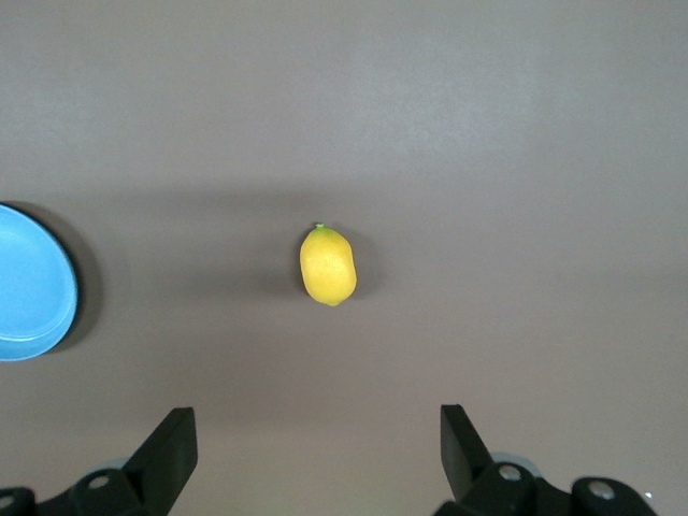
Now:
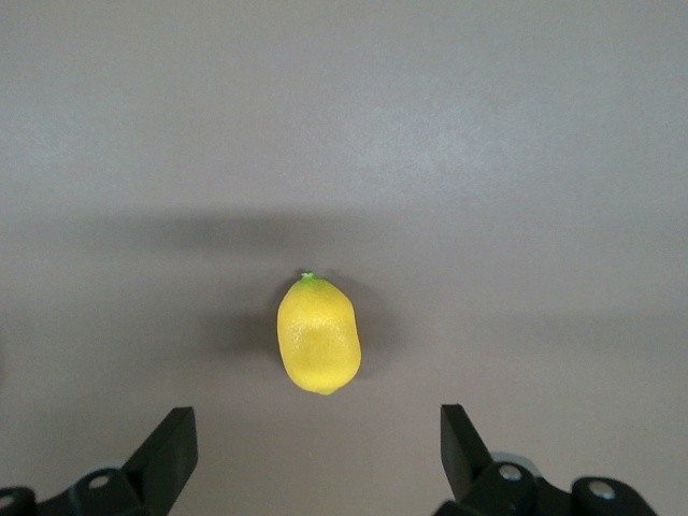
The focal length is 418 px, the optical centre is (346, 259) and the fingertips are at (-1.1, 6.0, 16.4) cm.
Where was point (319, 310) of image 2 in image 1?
[329, 248]
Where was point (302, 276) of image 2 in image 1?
[316, 226]
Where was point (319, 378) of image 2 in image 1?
[328, 293]
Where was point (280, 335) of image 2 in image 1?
[302, 265]
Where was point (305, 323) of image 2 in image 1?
[320, 257]
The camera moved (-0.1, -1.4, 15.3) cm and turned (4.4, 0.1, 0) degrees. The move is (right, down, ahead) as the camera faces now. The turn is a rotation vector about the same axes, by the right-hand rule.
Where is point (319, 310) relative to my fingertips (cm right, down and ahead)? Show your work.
Match in image 1: (329, 248)
Lens distortion: small
Corrected for the turn = (329, 248) rotated by (-4.4, -0.1, 0) degrees = (328, 280)
Shift in y = 280 - 310 = -30 px
Pixels from centre = 280 - 259 = 21 px
Depth = (focal length × move down - pixels from centre × move ahead) / shift = (418 × (-1.4) - 21 × 15.3) / (-30) = (-585.2 - 321.3) / (-30) = -906.5 / (-30) = 30.2 cm
Right of the camera = (x - centre x) × depth / focal length = (319 - 346) × 30.2 / 418 = -2.0 cm
Down from the camera = (y - centre y) × depth / focal length = (310 - 259) × 30.2 / 418 = 3.7 cm
Offset = (right, down, depth) - fingertips = (-2.0, 3.7, 30.2) - (-1.1, 6.0, 16.4) = (-0.9, -2.3, 13.8) cm
If I closed now, would that point be between the fingertips? no
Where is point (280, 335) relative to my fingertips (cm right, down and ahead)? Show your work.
Match in image 1: (302, 265)
Lens distortion: small
Corrected for the turn = (302, 265) rotated by (-4.4, -0.1, 0) degrees = (301, 297)
Shift in y = 297 - 335 = -38 px
Pixels from centre = 297 - 259 = 38 px
Depth = (focal length × move down - pixels from centre × move ahead) / shift = (418 × (-1.4) - 38 × 15.3) / (-38) = (-585.2 - 581.4) / (-38) = -1166.6 / (-38) = 30.7 cm
Right of the camera = (x - centre x) × depth / focal length = (280 - 346) × 30.7 / 418 = -4.8 cm
Down from the camera = (y - centre y) × depth / focal length = (335 - 259) × 30.7 / 418 = 5.6 cm
Offset = (right, down, depth) - fingertips = (-4.8, 5.6, 30.7) - (-1.1, 6.0, 16.4) = (-3.7, -0.4, 14.3) cm
If I closed now, would that point be between the fingertips? no
